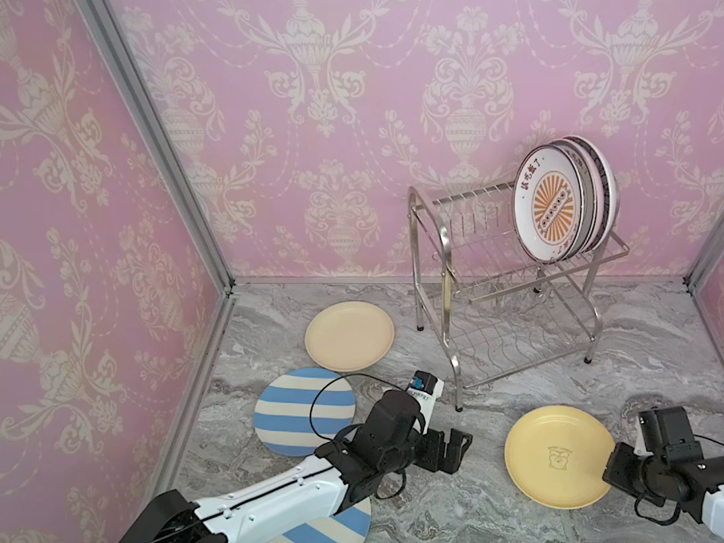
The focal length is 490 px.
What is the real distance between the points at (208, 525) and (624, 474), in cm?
60.6
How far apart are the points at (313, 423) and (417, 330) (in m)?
0.47
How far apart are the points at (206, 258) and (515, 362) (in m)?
0.78
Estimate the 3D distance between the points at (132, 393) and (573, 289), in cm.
88.4
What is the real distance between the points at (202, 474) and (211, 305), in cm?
48.0
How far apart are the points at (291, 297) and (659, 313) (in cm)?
89.1
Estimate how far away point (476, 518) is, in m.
0.87
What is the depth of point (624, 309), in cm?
118.2
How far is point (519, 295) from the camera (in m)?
1.20
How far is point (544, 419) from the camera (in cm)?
95.5
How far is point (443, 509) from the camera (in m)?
0.88
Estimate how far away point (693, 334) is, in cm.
112.9
